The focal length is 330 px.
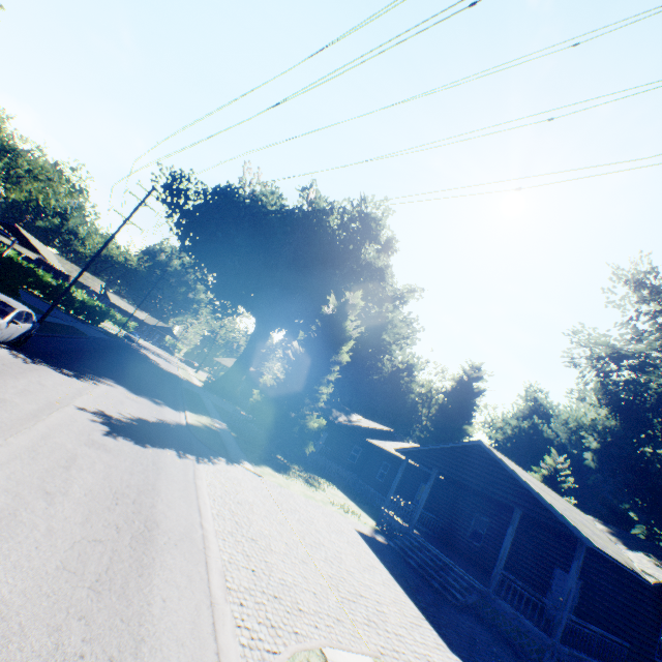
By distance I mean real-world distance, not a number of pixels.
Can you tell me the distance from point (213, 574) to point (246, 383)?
181 ft

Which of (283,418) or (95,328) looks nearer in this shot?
(283,418)

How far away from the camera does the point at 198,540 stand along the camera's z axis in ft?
23.0

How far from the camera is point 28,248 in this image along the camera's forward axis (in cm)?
5144

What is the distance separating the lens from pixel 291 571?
7.97m

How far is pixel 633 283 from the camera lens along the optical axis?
2494 centimetres

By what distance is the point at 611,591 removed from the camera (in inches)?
559

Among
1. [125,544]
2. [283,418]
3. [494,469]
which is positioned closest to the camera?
[125,544]

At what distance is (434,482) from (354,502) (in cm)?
607

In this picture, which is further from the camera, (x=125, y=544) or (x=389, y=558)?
(x=389, y=558)

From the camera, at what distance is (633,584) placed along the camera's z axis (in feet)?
45.3

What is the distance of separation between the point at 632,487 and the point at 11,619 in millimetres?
28560

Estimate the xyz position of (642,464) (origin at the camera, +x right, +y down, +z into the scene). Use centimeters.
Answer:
(1989, 854, 2111)

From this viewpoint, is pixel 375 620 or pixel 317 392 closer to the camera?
pixel 375 620

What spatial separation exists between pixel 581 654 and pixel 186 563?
14714 mm

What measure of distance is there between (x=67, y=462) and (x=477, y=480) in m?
16.5

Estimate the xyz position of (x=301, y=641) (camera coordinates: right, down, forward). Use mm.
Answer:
(-507, 5341, 5688)

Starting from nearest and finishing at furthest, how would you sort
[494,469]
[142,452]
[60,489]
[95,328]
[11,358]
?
[60,489] < [142,452] < [11,358] < [494,469] < [95,328]

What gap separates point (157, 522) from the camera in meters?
6.82

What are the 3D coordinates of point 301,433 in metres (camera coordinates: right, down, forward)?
(-2.01, 7.02, 22.58)

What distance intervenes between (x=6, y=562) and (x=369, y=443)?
104 ft

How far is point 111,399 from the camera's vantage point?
13883mm

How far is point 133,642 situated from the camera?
4.01 metres
